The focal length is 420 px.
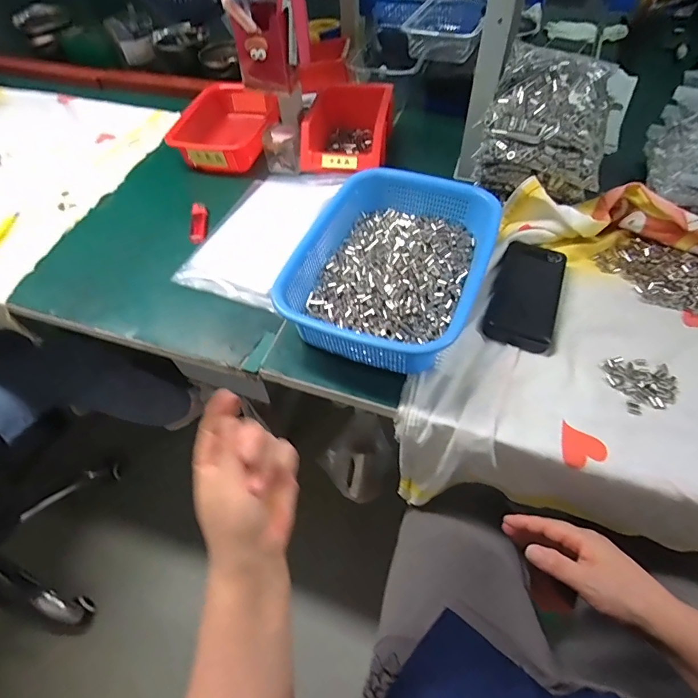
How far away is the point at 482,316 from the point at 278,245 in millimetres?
297

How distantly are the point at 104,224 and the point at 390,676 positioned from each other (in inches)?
28.05

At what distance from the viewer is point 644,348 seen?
0.468 meters

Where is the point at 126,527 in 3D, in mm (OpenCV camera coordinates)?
(-603, 484, 1140)

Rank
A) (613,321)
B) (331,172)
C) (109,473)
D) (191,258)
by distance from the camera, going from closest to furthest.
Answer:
(613,321) < (191,258) < (331,172) < (109,473)

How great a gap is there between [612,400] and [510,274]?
0.609 feet

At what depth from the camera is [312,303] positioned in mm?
508

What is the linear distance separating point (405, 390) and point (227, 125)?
67.5 cm

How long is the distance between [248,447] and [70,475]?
1.062 m

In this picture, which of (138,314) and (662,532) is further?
(138,314)

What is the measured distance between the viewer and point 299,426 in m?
0.929

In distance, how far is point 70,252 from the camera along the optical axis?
2.034 feet

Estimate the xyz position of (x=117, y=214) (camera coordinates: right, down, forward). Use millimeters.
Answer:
(-369, -214, 670)

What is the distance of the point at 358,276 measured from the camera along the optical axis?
1.671ft

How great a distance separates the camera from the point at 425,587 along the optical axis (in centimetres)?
46.1

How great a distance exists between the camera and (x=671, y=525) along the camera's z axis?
42.6 centimetres

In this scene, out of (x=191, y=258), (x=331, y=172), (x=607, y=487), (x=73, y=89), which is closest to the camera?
(x=607, y=487)

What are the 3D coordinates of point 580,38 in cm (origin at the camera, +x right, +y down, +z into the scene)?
(53.7, -71.9, 97.5)

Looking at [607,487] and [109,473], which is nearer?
[607,487]

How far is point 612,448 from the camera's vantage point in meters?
0.410

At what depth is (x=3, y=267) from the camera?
60.6 centimetres

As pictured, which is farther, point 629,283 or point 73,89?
point 73,89

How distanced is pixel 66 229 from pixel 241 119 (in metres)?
0.386
